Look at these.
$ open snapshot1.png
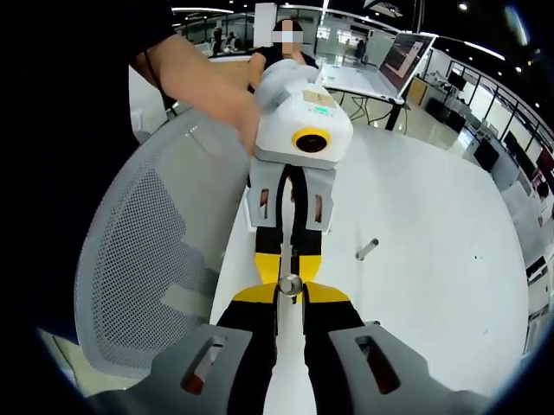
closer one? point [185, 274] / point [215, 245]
point [185, 274]
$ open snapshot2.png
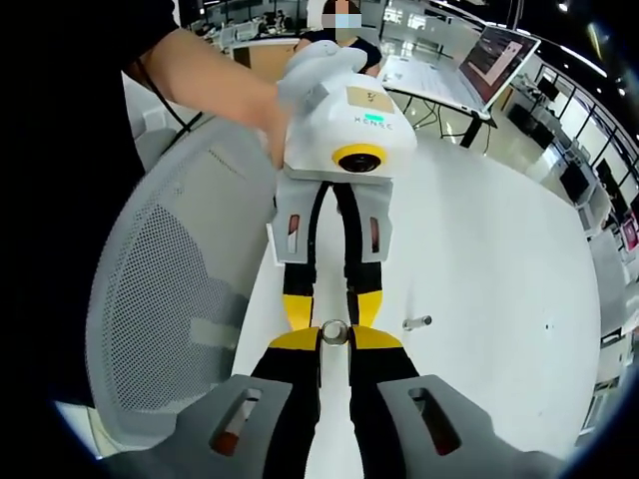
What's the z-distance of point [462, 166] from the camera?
43.2cm
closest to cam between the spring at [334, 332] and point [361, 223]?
the spring at [334, 332]
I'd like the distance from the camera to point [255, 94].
16.4cm
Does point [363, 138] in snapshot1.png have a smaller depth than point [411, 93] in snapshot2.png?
nope
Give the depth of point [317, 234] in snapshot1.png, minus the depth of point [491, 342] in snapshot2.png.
-7.3cm
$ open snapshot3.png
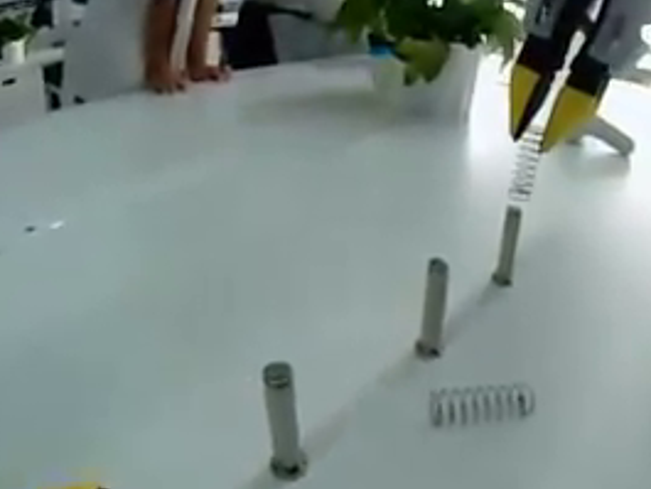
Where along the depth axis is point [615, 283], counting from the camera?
34.9cm
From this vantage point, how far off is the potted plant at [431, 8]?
72.2cm
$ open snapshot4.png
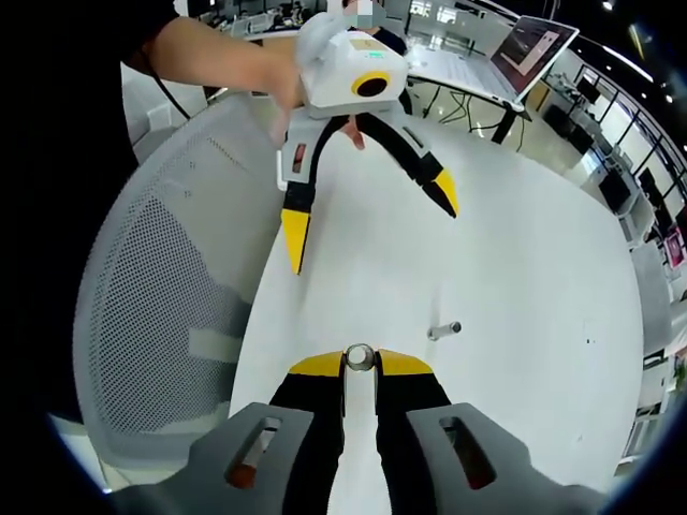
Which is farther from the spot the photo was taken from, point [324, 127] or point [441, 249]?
point [441, 249]
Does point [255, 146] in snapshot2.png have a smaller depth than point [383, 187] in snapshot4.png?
yep
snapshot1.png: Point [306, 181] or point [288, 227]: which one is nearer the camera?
point [306, 181]
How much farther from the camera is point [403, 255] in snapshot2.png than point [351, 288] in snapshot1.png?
6.1cm
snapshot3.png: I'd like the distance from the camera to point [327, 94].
98.0cm
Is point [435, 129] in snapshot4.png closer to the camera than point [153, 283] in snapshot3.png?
nope
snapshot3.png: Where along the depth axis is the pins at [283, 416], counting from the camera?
19.8cm
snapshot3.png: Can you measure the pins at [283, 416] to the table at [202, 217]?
29.8cm
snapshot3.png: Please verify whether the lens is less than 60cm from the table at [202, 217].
yep
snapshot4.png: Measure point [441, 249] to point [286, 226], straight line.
21.8cm
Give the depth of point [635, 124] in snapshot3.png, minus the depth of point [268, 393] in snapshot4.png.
69.0cm
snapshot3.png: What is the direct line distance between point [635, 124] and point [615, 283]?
72.3cm
